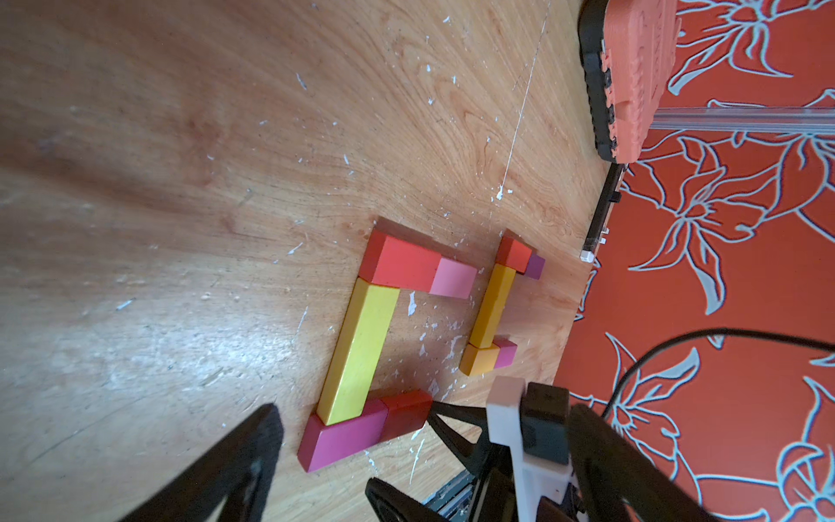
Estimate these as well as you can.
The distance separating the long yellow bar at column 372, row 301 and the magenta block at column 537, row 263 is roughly 26.9 cm.
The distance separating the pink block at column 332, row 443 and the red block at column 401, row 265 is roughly 11.8 cm.
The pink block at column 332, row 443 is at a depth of 19.1 cm.
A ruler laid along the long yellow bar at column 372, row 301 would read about 8.9 cm.
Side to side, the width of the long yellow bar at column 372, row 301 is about 3.0 cm.
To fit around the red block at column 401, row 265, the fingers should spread 3.0 cm.
